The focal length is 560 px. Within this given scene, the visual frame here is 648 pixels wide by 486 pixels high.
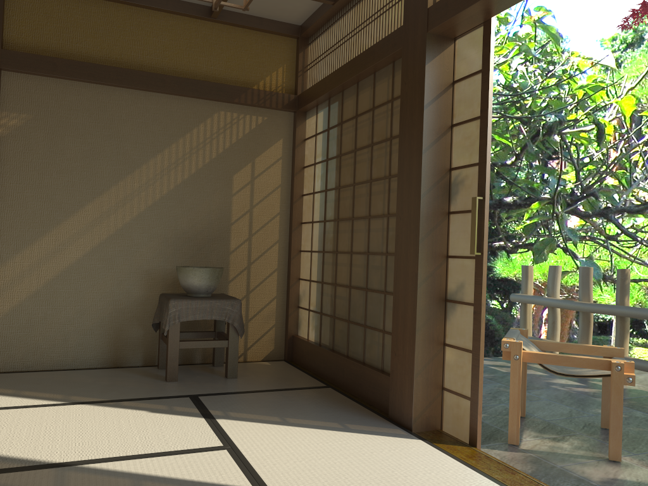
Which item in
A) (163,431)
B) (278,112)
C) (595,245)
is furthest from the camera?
(595,245)

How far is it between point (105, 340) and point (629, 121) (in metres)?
7.40

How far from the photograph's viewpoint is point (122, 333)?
4.49 m

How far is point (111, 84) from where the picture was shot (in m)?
4.41

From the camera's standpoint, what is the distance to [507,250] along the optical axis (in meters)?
8.80

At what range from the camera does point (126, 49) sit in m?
4.51

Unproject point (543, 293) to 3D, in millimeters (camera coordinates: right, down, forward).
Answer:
(3337, 773, 8517)

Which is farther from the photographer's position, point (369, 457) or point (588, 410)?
point (588, 410)

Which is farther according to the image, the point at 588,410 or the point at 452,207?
the point at 588,410

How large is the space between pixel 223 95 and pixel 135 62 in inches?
29.0

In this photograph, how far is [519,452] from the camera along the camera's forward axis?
3138 mm

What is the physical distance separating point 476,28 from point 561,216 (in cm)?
606

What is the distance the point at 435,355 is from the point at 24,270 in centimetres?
309

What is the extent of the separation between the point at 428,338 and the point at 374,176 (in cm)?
122

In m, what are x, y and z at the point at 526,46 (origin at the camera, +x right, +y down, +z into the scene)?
(3.16, -3.07, 8.77)

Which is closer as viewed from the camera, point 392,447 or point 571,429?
point 392,447

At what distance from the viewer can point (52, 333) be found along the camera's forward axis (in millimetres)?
4292

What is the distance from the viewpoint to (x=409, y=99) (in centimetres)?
328

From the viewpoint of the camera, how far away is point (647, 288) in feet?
25.3

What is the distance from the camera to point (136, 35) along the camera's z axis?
4534mm

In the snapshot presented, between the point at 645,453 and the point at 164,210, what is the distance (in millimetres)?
3753

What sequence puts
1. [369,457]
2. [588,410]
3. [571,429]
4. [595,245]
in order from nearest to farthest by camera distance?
1. [369,457]
2. [571,429]
3. [588,410]
4. [595,245]

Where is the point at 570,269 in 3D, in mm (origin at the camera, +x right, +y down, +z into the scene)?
(3654, 399, 8318)
